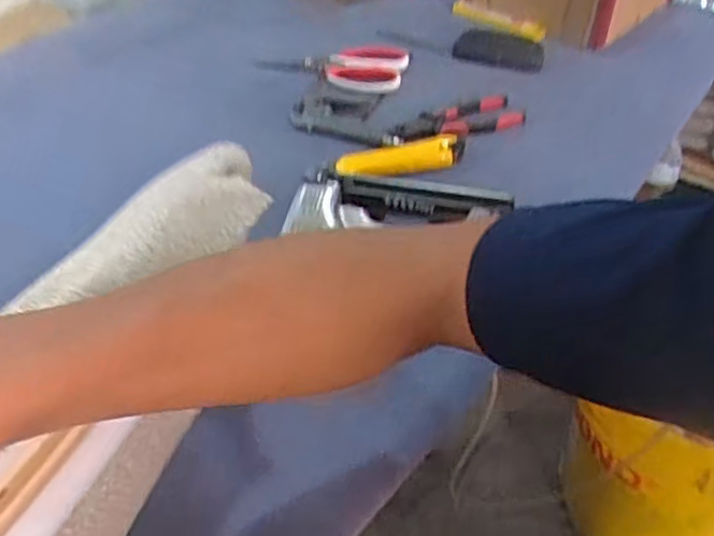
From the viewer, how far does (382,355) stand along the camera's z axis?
0.354m

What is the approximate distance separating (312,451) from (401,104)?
17.26 inches

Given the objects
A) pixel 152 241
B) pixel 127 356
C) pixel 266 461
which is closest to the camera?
pixel 127 356

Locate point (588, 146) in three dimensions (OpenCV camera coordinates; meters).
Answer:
(0.253, -0.132, 0.779)

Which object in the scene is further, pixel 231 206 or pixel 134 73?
pixel 134 73

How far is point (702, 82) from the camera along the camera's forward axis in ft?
2.811

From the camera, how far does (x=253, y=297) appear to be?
0.309 m

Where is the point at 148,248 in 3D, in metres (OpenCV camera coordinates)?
(-0.105, -0.010, 0.359)

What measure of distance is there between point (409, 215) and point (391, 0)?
0.449 meters

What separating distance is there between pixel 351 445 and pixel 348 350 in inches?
6.46

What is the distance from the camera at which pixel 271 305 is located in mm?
310

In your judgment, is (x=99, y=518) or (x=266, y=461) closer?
(x=99, y=518)

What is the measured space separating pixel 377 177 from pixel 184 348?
38.8 centimetres

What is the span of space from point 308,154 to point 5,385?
53.2 cm

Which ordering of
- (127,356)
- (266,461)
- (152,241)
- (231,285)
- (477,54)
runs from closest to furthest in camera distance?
(127,356) → (231,285) → (152,241) → (266,461) → (477,54)

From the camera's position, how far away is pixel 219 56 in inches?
35.56

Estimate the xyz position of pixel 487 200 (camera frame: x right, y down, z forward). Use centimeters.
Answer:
(11.7, -6.0, 63.9)

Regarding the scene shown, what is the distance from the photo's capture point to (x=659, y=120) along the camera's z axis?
2.637 feet

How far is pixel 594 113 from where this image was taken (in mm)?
795

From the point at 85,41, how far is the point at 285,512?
726 mm

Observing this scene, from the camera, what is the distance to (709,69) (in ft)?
2.814

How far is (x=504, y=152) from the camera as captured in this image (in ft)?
2.421

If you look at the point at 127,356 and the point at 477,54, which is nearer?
the point at 127,356
